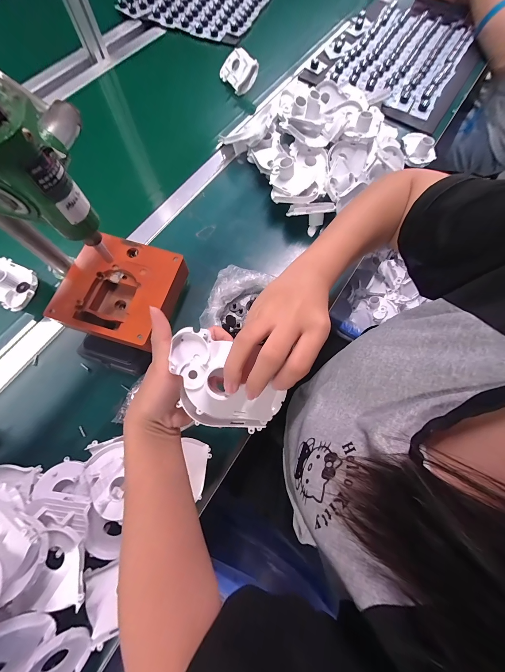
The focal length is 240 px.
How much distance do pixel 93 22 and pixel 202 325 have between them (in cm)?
76.6

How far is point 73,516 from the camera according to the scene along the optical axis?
28.5 centimetres

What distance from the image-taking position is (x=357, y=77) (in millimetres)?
591

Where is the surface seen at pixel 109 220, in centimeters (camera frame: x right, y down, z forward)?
(-54.0, -43.9, 92.1)

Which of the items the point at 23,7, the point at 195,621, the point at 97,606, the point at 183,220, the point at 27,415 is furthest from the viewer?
the point at 23,7

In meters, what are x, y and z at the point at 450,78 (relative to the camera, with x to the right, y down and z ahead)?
(0.481, -0.626, 0.591)

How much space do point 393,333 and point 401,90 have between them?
0.693 m

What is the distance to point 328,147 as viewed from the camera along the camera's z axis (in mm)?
490

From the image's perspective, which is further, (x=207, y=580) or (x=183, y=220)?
(x=183, y=220)

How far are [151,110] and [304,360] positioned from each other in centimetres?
93.0

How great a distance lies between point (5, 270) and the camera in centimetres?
39.0

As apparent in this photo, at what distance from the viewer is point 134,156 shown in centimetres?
81.0

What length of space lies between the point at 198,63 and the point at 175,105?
11.5 cm

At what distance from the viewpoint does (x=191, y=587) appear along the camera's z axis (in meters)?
0.200

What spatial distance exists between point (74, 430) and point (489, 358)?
1.605 feet

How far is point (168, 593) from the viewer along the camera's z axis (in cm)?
19.1

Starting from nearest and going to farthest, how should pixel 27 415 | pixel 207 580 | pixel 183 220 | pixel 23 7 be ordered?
pixel 207 580 < pixel 27 415 < pixel 183 220 < pixel 23 7

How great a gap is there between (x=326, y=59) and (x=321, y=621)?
100.7 centimetres

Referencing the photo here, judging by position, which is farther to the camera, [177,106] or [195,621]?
[177,106]

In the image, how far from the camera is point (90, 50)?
0.590 metres

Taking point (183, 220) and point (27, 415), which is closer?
point (27, 415)

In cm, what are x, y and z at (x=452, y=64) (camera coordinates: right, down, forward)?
(48.4, -65.6, 58.9)

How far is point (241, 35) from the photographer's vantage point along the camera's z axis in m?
0.646
